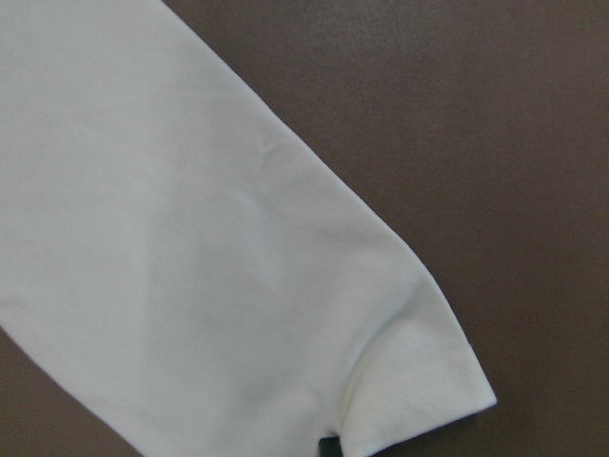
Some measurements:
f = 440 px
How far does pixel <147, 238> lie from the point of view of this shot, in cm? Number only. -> 16.7
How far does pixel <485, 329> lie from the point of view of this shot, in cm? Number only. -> 16.0
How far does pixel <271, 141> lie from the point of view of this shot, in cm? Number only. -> 16.5
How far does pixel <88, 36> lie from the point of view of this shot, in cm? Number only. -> 17.0
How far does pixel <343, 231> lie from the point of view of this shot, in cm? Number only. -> 16.2
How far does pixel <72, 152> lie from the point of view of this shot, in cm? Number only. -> 16.9
